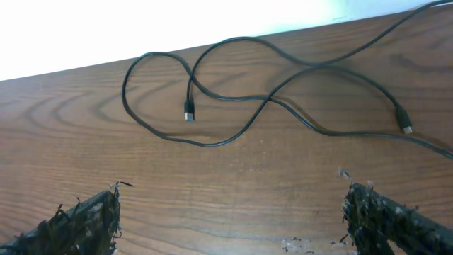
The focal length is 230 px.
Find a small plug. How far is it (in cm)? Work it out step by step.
Pixel: (405, 123)
Edges: (399, 106), (408, 133)
Span in the image = √((408 - 399)² + (133 - 106)²) = 28 px
Physical span ≈ 3.4 cm
Distance = focal length × physical span / span in the image = 230 × 3.4 / 28 = 27.9 cm
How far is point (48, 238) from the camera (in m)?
0.063
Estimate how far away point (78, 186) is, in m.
0.401
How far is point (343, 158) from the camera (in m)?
0.287
